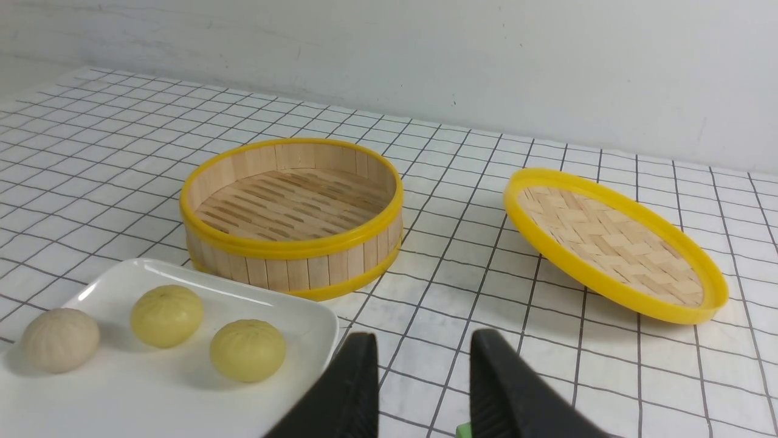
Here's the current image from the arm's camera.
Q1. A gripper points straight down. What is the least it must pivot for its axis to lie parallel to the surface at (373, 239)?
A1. 1 degree

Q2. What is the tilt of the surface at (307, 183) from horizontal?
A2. 2 degrees

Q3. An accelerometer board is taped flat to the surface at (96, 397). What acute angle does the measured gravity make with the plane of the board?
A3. 90 degrees

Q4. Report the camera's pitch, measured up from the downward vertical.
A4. 58 degrees

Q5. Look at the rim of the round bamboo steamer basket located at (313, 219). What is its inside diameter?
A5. 213 mm

